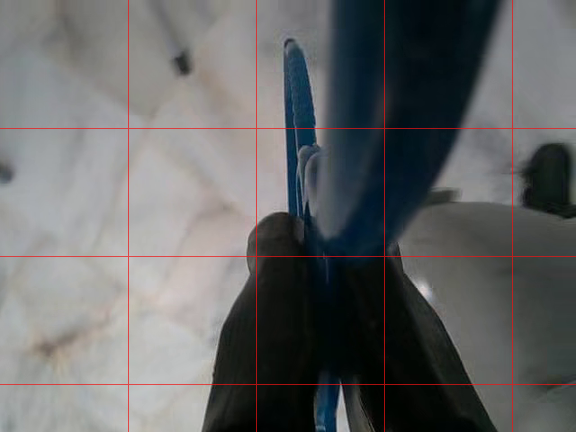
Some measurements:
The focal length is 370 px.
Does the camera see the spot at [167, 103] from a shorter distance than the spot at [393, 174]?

No.

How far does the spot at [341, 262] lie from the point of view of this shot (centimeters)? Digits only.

8.1

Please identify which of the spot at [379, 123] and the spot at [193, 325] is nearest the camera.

spot at [379, 123]

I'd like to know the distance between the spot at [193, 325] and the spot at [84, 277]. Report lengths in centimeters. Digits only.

23.6

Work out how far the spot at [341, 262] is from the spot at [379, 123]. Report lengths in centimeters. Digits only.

3.2

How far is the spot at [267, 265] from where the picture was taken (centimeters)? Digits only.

7.3

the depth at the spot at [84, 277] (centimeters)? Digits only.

71.2

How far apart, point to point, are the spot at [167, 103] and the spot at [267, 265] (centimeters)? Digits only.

61.1

